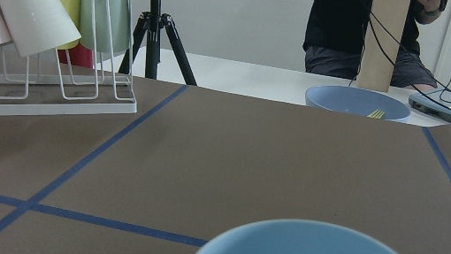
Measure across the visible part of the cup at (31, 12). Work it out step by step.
Physical size ≈ 6.3 cm
Opposite edges: (6, 22), (60, 2)
Size in the image = √((60 − 6)² + (22 − 2)²) = 58 px
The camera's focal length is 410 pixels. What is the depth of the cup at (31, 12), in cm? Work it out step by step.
Depth = focal length × physical size ÷ size in the image = 410 × 6.3 ÷ 58 = 44.5 cm
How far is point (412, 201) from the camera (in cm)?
43.4
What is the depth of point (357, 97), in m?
0.841
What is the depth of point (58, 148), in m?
0.442
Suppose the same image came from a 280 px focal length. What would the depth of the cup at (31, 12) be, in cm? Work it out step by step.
Depth = focal length × physical size ÷ size in the image = 280 × 6.3 ÷ 58 = 30.4 cm
